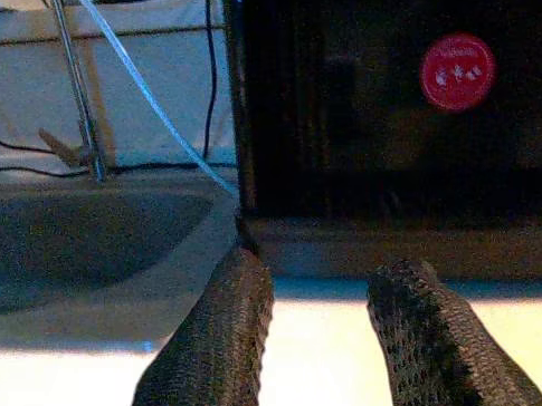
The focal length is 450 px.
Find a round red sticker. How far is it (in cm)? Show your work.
Position in the image: (457, 71)
Edge pixels: (425, 56), (490, 88)
Apparent size = √((490 − 425)² + (88 − 56)²) = 72 px
Physical size ≈ 4.9 cm
Distance from the camera = focal length × physical size / apparent size = 450 × 4.9 / 72 = 30.6 cm
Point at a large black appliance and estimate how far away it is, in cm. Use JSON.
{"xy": [439, 98], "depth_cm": 30.7}
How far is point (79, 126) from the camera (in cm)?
60.1
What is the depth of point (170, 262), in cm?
33.3
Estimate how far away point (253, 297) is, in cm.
8.1
